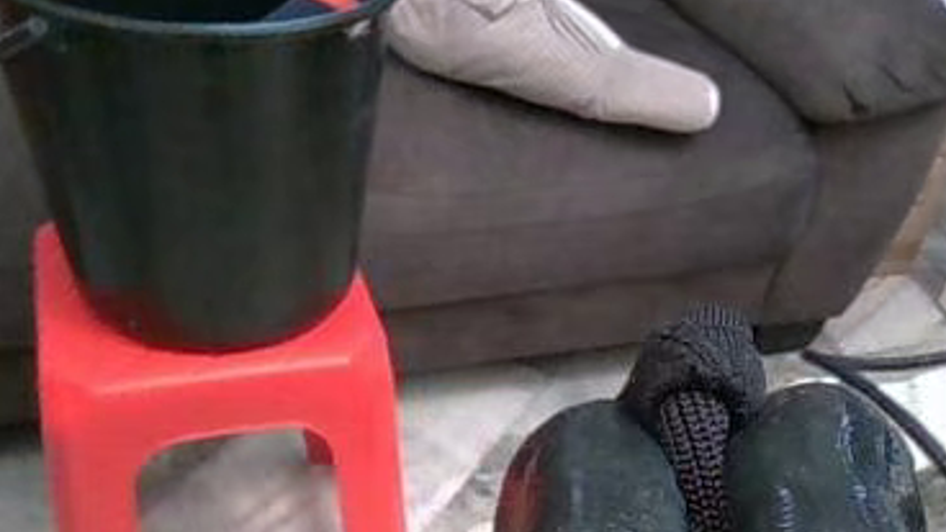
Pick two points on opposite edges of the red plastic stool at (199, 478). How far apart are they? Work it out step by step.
Real span ≈ 27.1 cm
Edge pixels: (51, 494), (396, 457)
Span in pixels = √((396 − 51)² + (494 − 457)²) = 347 px
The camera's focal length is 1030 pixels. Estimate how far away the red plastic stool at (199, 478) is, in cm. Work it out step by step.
Depth = focal length × real span ÷ span in pixels = 1030 × 27.1 ÷ 347 = 80.4 cm
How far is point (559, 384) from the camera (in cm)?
143.6
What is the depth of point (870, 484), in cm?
7.7
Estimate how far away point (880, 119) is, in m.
1.23
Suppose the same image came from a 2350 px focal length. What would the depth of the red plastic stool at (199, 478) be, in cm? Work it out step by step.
Depth = focal length × real span ÷ span in pixels = 2350 × 27.1 ÷ 347 = 183.5 cm
